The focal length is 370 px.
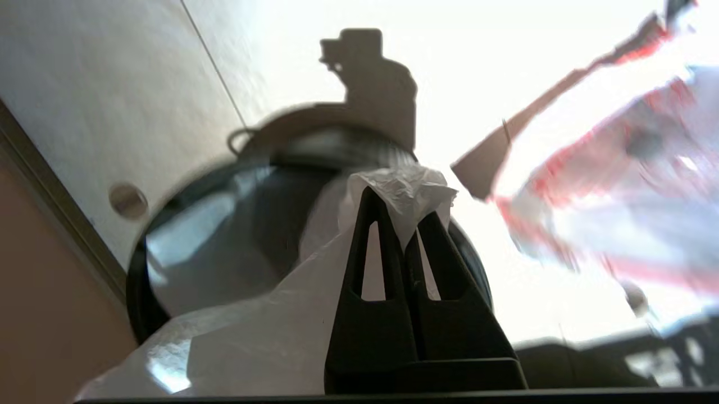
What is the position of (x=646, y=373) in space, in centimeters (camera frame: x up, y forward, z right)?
(-26.4, 57.4, 45.3)

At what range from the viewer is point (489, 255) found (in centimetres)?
55.0

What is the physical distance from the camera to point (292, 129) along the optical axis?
19.40 inches

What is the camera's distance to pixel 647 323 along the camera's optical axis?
553 millimetres

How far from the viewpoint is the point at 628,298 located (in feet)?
1.80

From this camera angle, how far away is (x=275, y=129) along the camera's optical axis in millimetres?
493

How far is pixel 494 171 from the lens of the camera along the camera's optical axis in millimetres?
501

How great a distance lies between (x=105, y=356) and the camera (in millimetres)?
543

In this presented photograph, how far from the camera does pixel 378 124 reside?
48.2 cm

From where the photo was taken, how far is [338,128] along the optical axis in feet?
1.60
